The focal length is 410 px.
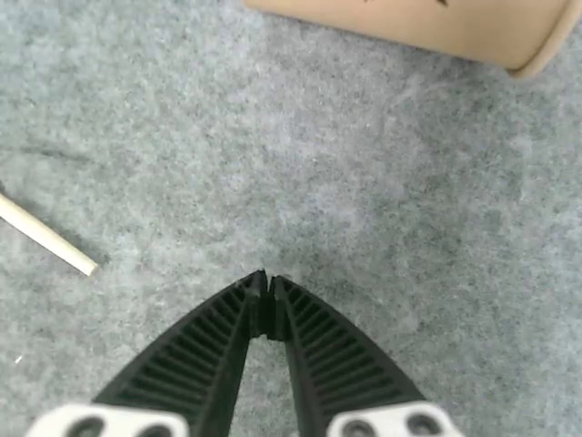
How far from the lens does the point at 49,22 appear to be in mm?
143

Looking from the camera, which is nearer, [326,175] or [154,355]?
[154,355]

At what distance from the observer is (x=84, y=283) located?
134 millimetres

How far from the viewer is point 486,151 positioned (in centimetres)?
13.7

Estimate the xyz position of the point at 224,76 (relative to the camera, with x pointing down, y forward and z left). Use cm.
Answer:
(-4.9, 14.1, 2.6)

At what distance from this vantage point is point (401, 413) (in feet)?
0.240

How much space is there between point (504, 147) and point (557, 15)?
51 mm

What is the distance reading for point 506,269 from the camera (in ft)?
0.439

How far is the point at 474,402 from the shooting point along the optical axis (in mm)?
130

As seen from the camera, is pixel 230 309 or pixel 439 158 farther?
pixel 439 158

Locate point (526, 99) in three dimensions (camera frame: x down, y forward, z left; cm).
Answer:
(-4.0, 13.9, -7.6)

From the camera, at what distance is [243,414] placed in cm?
13.1

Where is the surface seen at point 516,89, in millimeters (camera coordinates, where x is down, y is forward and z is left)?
(-44, 139, -73)

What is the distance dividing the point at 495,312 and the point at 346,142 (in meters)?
0.073

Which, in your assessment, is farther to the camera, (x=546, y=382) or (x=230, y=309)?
(x=546, y=382)

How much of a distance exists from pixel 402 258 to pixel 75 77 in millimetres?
126

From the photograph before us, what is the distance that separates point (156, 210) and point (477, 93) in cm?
11.5

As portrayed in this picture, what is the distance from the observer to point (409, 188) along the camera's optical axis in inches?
5.36

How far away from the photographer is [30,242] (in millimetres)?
133

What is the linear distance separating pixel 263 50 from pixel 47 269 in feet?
0.334
